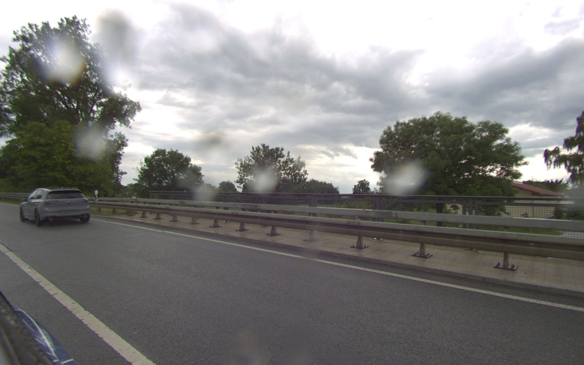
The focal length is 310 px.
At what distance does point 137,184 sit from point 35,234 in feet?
140

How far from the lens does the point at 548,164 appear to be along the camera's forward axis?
40.4m

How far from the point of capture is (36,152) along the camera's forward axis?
32.9 meters

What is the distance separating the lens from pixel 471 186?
21.2 meters

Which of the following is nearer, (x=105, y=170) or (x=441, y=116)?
(x=441, y=116)

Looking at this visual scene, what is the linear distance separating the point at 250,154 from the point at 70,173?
63.9ft

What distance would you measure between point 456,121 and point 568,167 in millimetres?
22853

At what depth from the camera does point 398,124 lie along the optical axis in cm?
3015

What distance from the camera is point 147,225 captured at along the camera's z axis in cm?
1168

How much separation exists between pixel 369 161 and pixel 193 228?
2181 cm

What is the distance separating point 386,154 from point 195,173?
1368 inches

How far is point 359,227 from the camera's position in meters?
6.61

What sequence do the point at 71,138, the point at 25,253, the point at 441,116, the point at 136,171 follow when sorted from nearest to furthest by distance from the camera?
the point at 25,253
the point at 441,116
the point at 71,138
the point at 136,171

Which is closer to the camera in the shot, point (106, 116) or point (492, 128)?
point (492, 128)

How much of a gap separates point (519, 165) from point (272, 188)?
22861 mm

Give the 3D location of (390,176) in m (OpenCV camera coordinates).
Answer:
(8.46, -0.55, 26.71)

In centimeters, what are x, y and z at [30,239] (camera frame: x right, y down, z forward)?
(-801, 168, 930)

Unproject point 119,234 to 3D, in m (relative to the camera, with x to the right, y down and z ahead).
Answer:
(-5.67, 1.67, 10.05)

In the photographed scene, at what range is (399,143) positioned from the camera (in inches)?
1097

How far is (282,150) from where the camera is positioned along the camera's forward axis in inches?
1480

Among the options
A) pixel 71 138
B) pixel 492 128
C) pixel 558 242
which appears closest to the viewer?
pixel 558 242

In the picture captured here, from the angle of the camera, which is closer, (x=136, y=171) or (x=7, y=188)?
(x=7, y=188)

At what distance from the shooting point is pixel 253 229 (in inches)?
400
